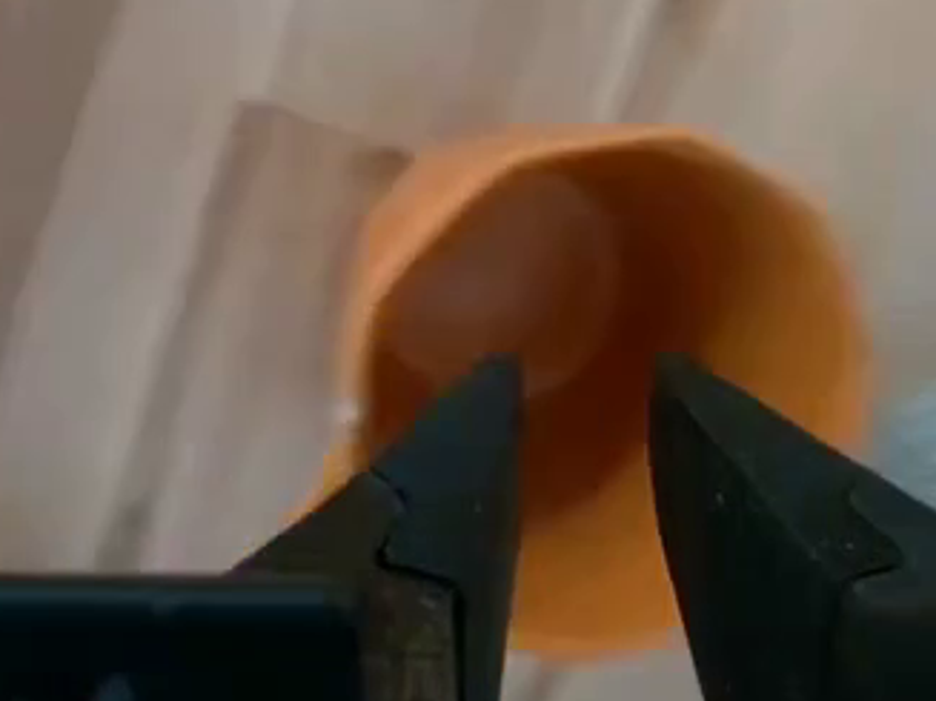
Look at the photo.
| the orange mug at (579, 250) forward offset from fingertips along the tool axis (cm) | 12 |
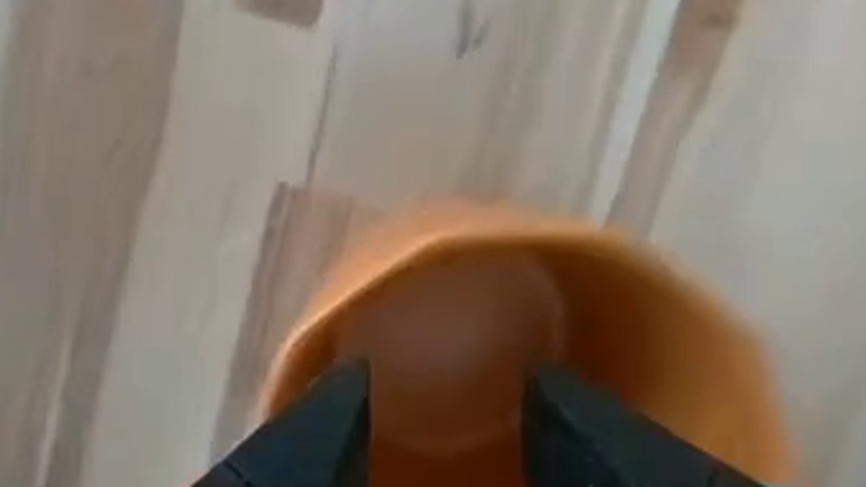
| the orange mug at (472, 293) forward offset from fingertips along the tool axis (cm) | 11 |
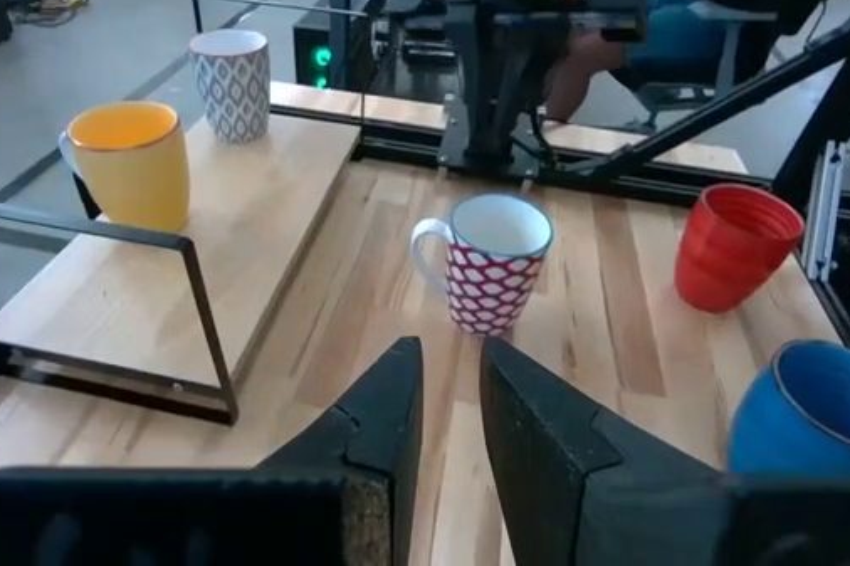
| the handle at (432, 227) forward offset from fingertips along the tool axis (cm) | 34 |
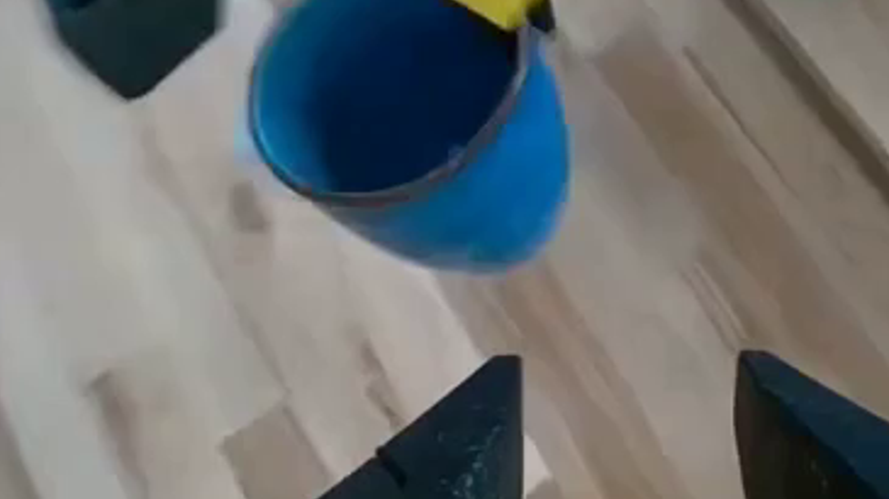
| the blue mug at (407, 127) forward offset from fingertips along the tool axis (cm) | 19 |
